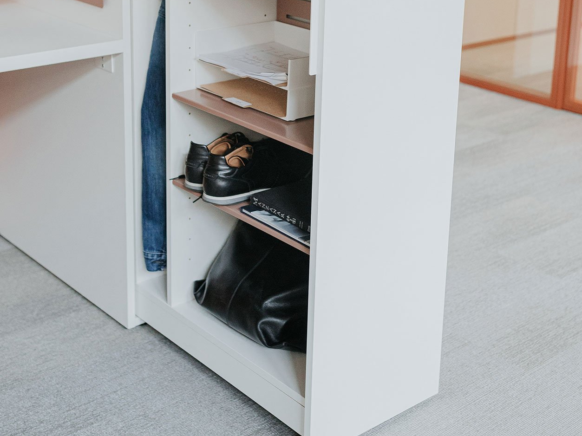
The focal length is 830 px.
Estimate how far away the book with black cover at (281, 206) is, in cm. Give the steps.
Edge pixels: (251, 201), (311, 201)
Actual size across the view ≈ 13.0 cm
Size in pixels = 311 − 251 = 60 px
Depth = focal length × actual size / size in pixels = 830 × 13.0 / 60 = 179.8 cm
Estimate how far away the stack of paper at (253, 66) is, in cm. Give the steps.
Edge pixels: (199, 56), (287, 78)
Actual size across the view ≈ 20.8 cm
Size in pixels = √((287 − 199)² + (78 − 56)²) = 91 px
Depth = focal length × actual size / size in pixels = 830 × 20.8 / 91 = 189.7 cm
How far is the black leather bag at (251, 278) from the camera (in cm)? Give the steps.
Edge pixels: (193, 282), (306, 342)
Actual size across the view ≈ 29.7 cm
Size in pixels = √((306 − 193)² + (342 − 282)²) = 128 px
Depth = focal length × actual size / size in pixels = 830 × 29.7 / 128 = 192.6 cm
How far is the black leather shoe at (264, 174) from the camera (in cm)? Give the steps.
Edge pixels: (202, 188), (312, 157)
Actual size across the view ≈ 26.1 cm
Size in pixels = √((312 − 202)² + (188 − 157)²) = 114 px
Depth = focal length × actual size / size in pixels = 830 × 26.1 / 114 = 190.0 cm
